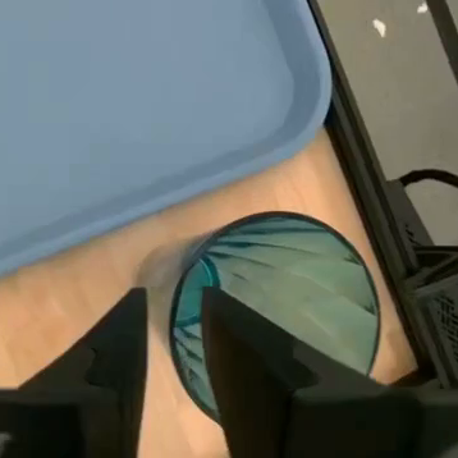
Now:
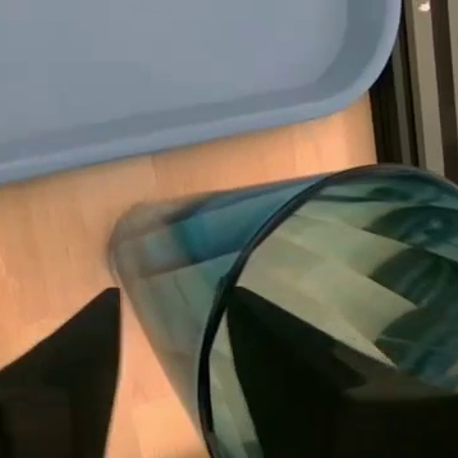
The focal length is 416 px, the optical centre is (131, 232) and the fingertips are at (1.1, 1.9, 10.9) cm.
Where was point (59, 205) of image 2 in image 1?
[97, 263]
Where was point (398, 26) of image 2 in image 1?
[331, 78]
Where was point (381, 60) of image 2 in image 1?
[325, 106]
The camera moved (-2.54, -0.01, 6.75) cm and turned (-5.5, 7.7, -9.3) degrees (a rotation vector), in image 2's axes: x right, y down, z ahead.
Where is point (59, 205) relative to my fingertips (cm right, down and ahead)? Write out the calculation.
In image 1: (97, 263)
Lens distortion: small
Corrected for the turn = (97, 263) rotated by (5.5, -7.7, 9.3) degrees = (39, 213)
Parallax in x = 39 - 59 = -20 px
Pixels from centre = 39 - 131 = -92 px
Depth = (focal length * move right - pixels from centre * move ahead) / parallax = (416 * (-2.54) - (-92) * 6.75) / (-20) = (-1056.64 - (-621)) / (-20) = -435.64 / (-20) = 21.8 cm
Right of the camera = (x - centre x) * depth / focal length = (59 - 131) * 21.8 / 416 = -3.8 cm
Down from the camera = (y - centre y) * depth / focal length = (205 - 232) * 21.8 / 416 = -1.4 cm
From the fingertips = (right, down, depth) - fingertips = (-3.8, -1.4, 21.8) - (1.1, 1.9, 10.9) = (-4.9, -3.3, 10.9) cm
If I closed now, would that point be between the fingertips? no
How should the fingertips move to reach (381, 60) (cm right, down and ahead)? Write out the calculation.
In image 1: (325, 106)
Lens distortion: small
Corrected for the turn = (325, 106) rotated by (5.5, -7.7, 9.3) degrees = (285, 98)
Parallax in x = 285 - 381 = -96 px
Pixels from centre = 285 - 131 = 154 px
Depth = (focal length * move right - pixels from centre * move ahead) / parallax = (416 * (-2.54) - 154 * 6.75) / (-96) = (-1056.64 - 1039.5) / (-96) = -2096.14 / (-96) = 21.8 cm
Right of the camera ≈ 13.2 cm
Down from the camera ≈ -9.2 cm
From the fingertips = (right, down, depth) - fingertips = (13.2, -9.2, 21.8) - (1.1, 1.9, 10.9) = (12.1, -11.1, 10.9) cm
If I closed now, would that point be between the fingertips? no
